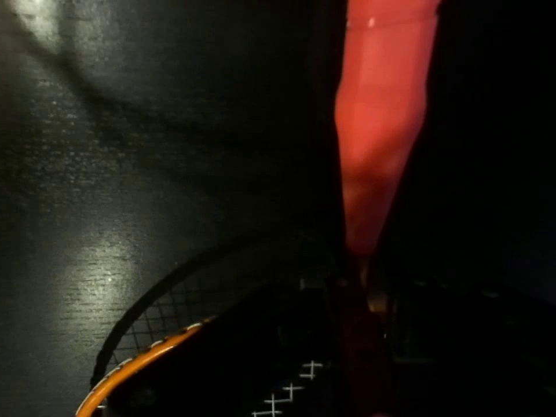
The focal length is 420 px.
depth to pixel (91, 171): 163 mm.
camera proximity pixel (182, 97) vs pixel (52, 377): Pixel (182, 97).
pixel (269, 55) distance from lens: 143 mm.
